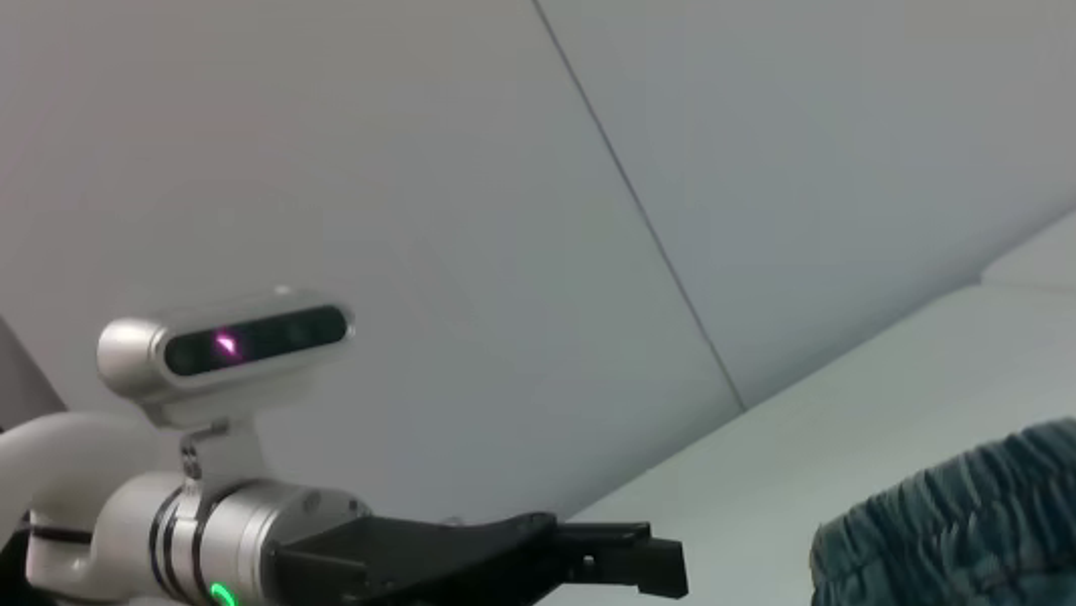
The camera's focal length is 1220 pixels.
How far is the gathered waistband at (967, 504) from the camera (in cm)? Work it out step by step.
Physical span ≈ 4.1 cm
Opposite edges: (950, 461), (999, 585)
Apparent span = √((999 - 950)² + (585 - 461)²) = 133 px
Depth = focal length · physical span / apparent span = 1220 · 4.1 / 133 = 37.6 cm
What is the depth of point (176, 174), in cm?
77.9
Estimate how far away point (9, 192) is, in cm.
75.5
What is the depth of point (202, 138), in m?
0.778
